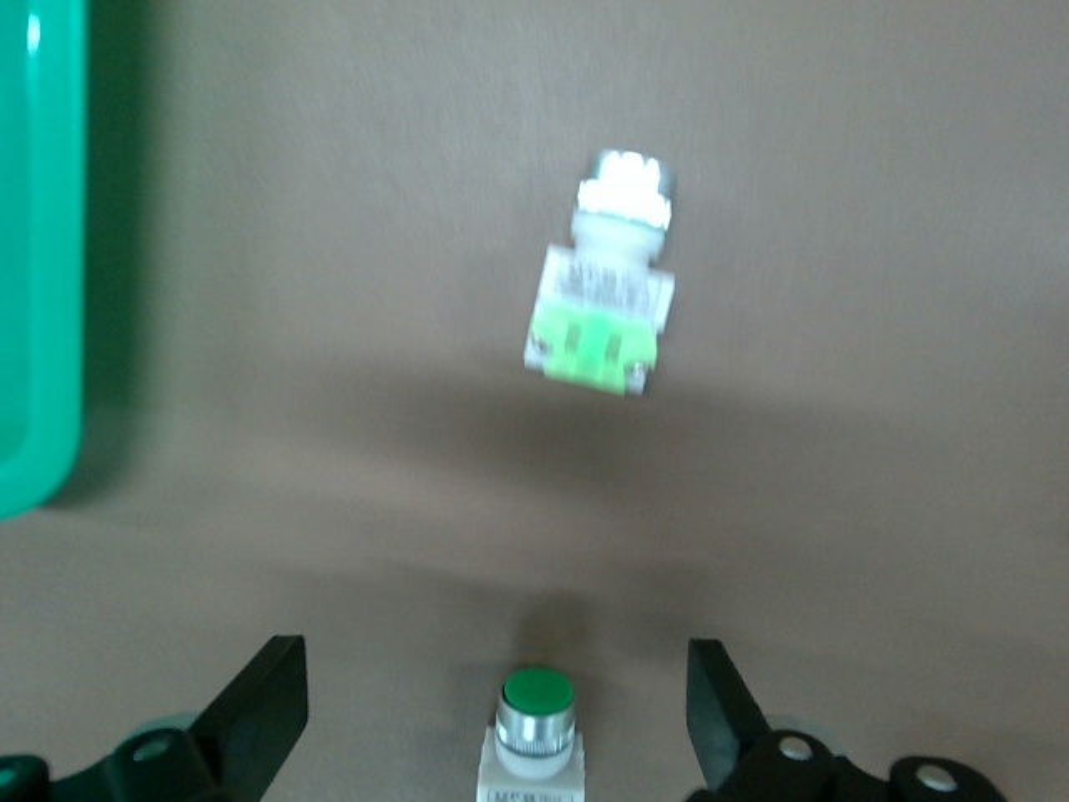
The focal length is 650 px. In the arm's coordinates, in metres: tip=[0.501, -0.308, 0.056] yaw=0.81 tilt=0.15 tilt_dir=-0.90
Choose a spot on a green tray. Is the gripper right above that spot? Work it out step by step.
Green tray: at (42, 32)
Spot straight below the gripper: (513, 544)
Error right in the image ~ -0.112 m
Error up in the image ~ 0.154 m
Image right, in the arm's axes = (cos(yaw), sin(yaw)) = (cos(0.81), sin(0.81)) = (0.689, 0.724)
Image up, in the arm's axes = (-sin(yaw), cos(yaw)) = (-0.724, 0.689)
Move = error right * image right + error up * image up = -0.112 * (0.689, 0.724) + 0.154 * (-0.724, 0.689) = (-0.189, 0.025) m
New position = tip + move = (0.501, -0.308) + (-0.189, 0.025) = (0.312, -0.283) m
Distance to move = sqrt((-0.189)**2 + 0.025**2) = 0.191 m
Lined up (within 0.02 m)? 0.191 >= 0.02, so no
